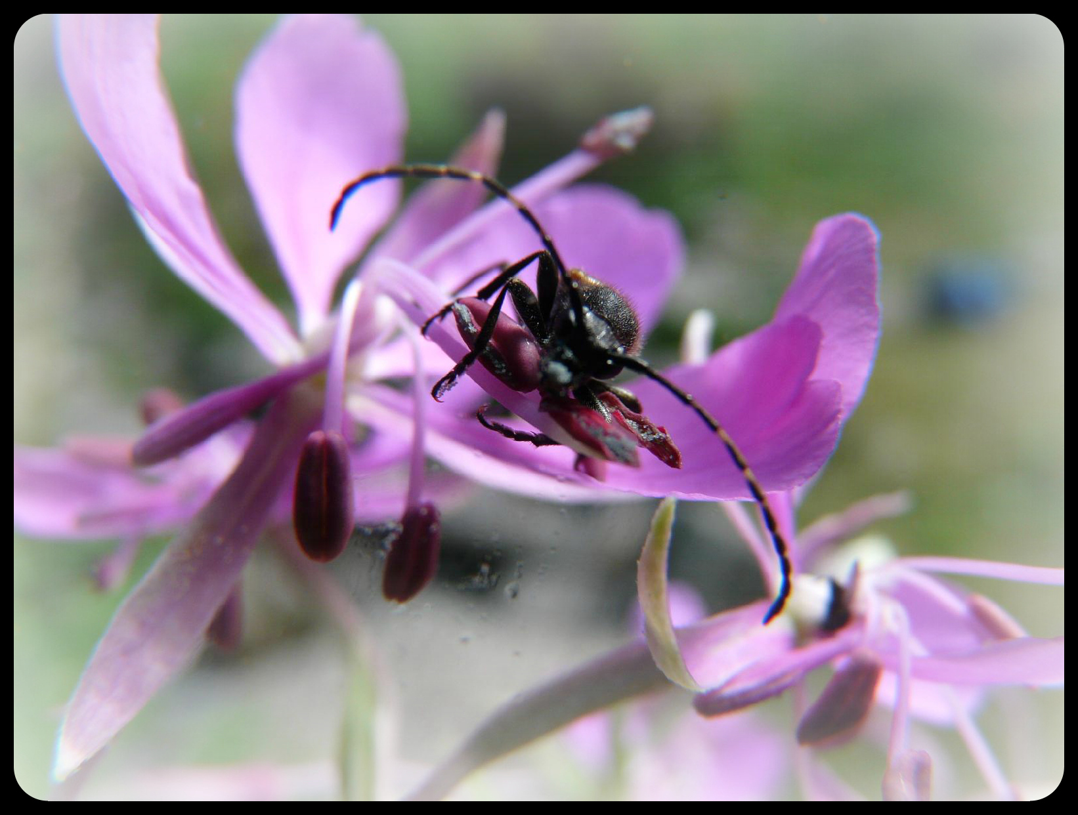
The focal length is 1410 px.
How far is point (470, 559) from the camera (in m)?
0.035
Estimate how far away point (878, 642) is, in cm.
3.2
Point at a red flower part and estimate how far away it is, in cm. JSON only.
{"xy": [323, 496], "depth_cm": 3.0}
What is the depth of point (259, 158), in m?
0.038
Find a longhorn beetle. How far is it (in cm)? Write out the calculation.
Position in the image: (566, 352)
Edges: (372, 170), (789, 571)
Apparent size = √((789 - 372)² + (571 - 170)²) = 579 px
Physical size ≈ 1.2 cm
Distance = focal length · physical size / apparent size = 1410 · 1.2 / 579 = 2.9 cm
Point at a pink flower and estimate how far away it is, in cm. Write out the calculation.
Position in the image: (416, 268)
Edges: (15, 455), (876, 274)
Apparent size = √((876 - 15)² + (455 - 274)²) = 880 px
Physical size ≈ 2.0 cm
Distance = focal length · physical size / apparent size = 1410 · 2.0 / 880 = 3.2 cm
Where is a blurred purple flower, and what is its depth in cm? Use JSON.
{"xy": [866, 646], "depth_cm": 3.2}
